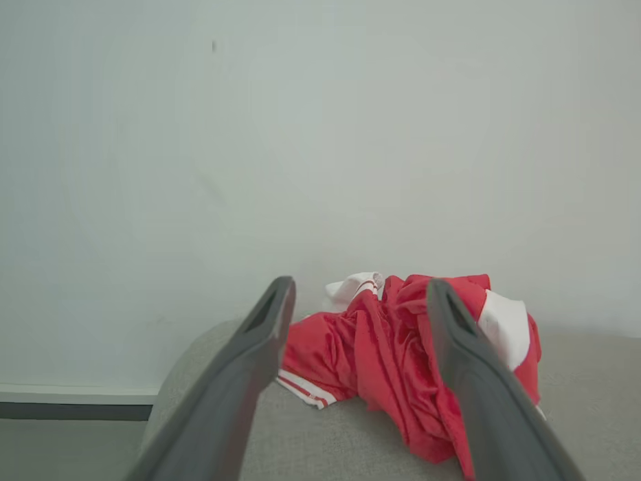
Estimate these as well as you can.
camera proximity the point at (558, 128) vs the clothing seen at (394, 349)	The clothing seen at (394, 349)
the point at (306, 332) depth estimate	284 millimetres
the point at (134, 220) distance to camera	461 millimetres
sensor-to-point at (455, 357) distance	75 millimetres
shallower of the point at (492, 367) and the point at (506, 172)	The point at (492, 367)
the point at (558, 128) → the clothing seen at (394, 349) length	487 millimetres
